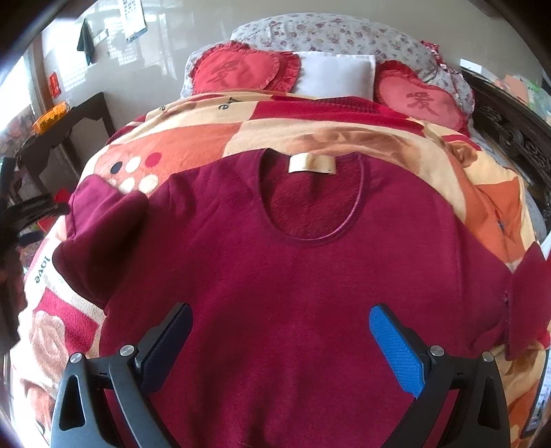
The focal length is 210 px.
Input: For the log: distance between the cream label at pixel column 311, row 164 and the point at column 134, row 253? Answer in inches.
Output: 8.0 inches
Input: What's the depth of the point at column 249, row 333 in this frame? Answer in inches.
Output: 5.8 inches
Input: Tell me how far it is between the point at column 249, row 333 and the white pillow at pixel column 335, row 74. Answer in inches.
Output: 29.8 inches
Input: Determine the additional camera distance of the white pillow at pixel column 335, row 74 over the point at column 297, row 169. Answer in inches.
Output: 12.3 inches
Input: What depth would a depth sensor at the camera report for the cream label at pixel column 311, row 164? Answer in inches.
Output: 7.7 inches
